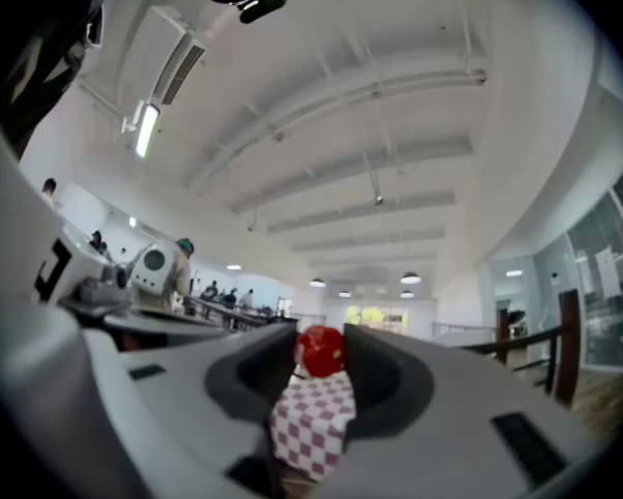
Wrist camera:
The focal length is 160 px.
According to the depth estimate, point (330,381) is 92 cm from the camera.
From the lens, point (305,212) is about 451 cm away.
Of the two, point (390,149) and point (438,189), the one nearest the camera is point (390,149).
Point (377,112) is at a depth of 169 cm.
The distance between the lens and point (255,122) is 195 cm.
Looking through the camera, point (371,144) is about 222 cm away.
